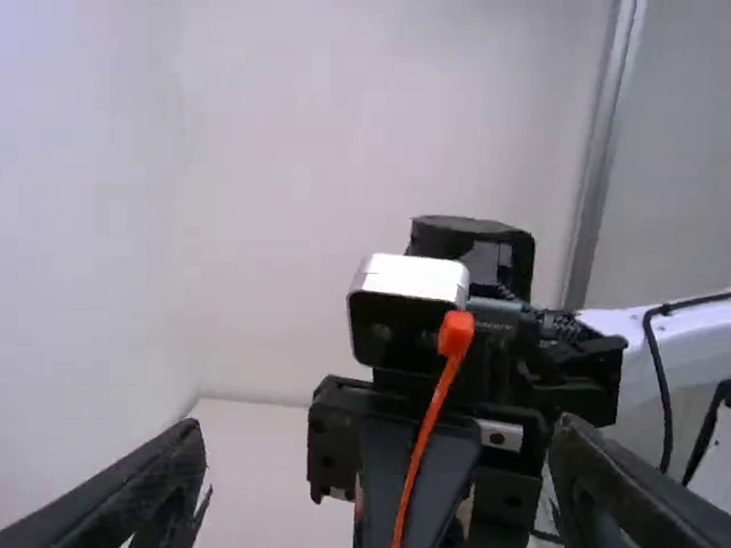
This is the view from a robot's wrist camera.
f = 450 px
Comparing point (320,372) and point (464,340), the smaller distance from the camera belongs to point (464,340).
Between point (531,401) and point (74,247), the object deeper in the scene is point (74,247).
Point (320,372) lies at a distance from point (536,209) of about 571 mm.
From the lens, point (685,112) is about 787 mm away.
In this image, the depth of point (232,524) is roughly 685 mm.
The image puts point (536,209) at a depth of 871 mm.
